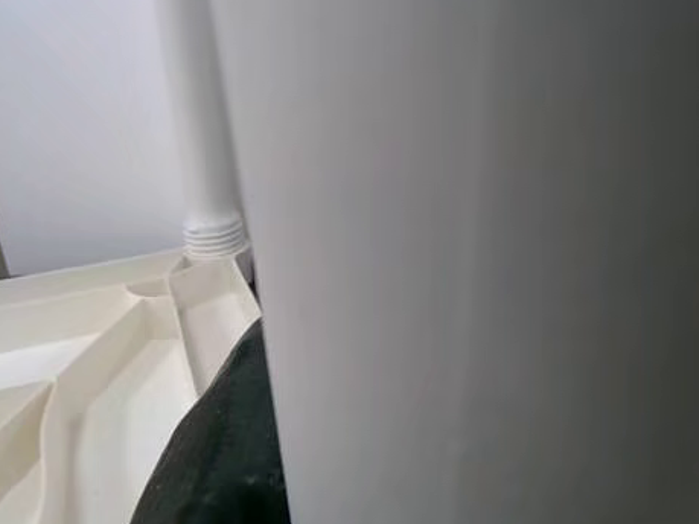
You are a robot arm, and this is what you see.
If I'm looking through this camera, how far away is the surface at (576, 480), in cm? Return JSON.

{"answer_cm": 5.2}

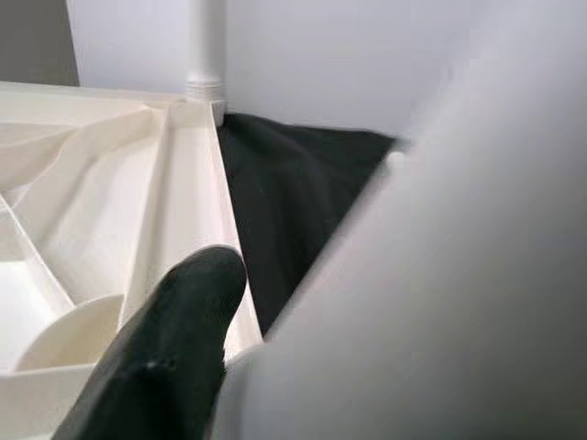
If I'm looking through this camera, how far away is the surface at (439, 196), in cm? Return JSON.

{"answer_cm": 10.9}

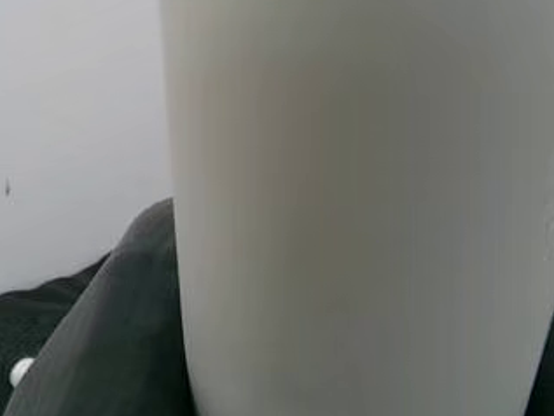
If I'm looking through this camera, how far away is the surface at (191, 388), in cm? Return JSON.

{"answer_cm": 6.3}

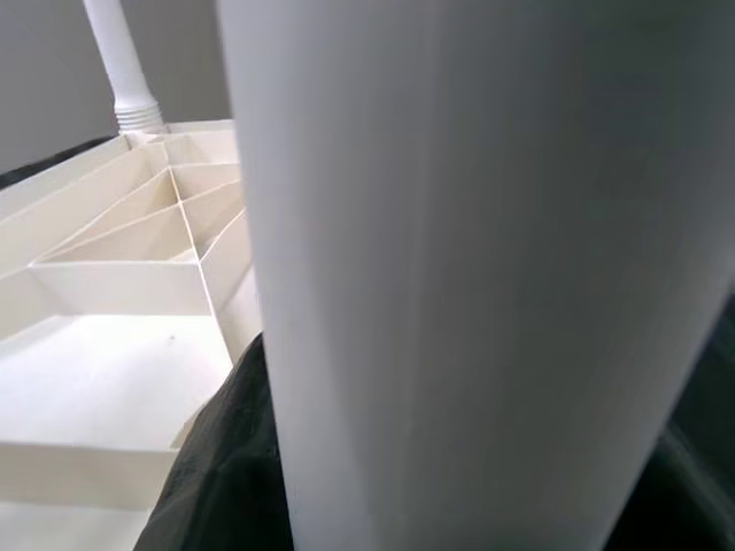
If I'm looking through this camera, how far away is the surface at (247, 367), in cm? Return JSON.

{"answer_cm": 7.1}

